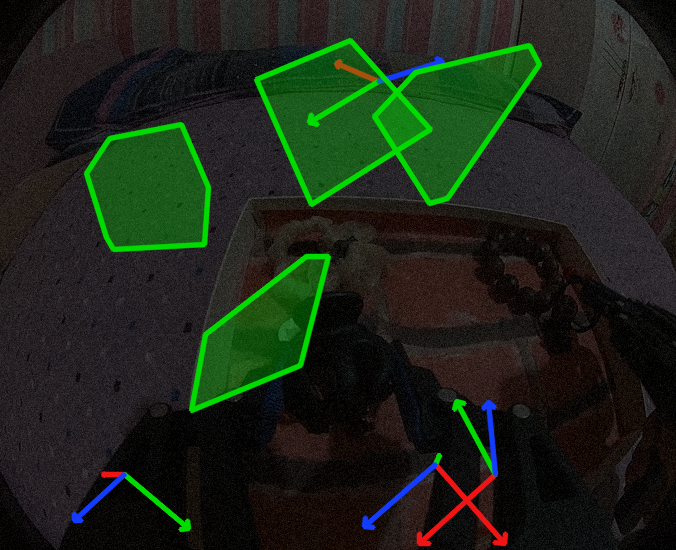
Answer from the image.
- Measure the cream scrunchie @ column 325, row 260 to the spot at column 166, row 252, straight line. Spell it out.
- sixteen centimetres
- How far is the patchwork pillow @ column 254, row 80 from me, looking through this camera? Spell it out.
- fifty-five centimetres
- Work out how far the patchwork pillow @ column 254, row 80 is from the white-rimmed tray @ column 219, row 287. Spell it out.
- seventy-one centimetres
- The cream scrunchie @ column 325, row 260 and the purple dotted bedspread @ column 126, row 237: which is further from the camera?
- the purple dotted bedspread
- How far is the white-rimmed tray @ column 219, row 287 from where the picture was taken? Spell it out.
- fourteen centimetres
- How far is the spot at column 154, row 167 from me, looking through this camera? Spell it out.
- thirty-one centimetres
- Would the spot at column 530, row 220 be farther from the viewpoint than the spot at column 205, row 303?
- yes
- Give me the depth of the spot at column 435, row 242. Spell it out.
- twenty-one centimetres
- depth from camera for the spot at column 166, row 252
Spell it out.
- twenty centimetres
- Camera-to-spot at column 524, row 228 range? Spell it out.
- twenty-one centimetres
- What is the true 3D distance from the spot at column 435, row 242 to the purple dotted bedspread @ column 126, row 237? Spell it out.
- thirty-two centimetres
